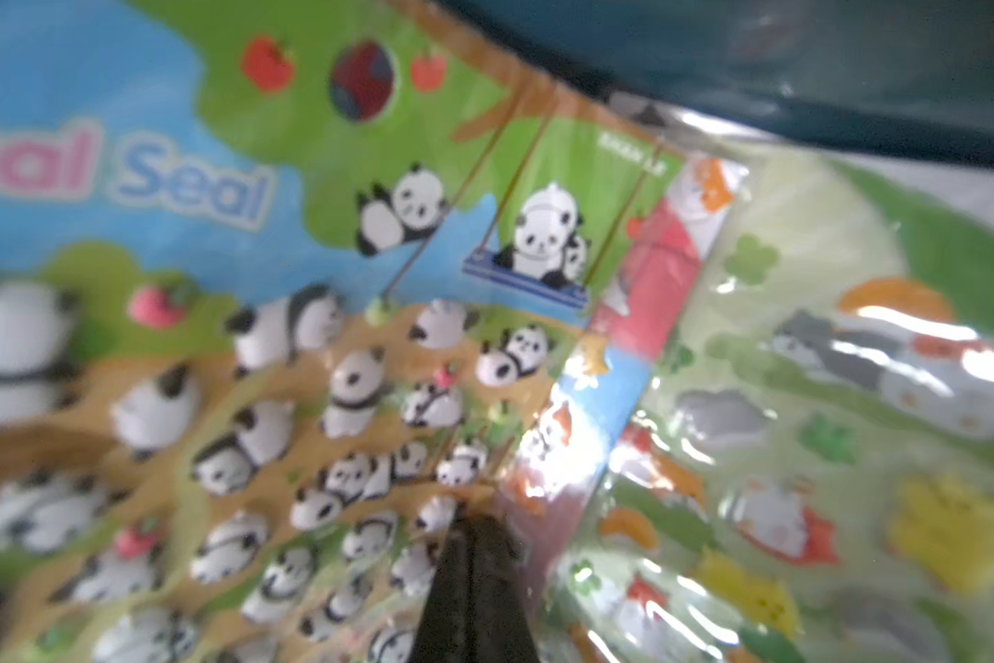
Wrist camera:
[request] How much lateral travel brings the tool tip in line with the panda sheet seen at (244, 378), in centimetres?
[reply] left: 3.1cm
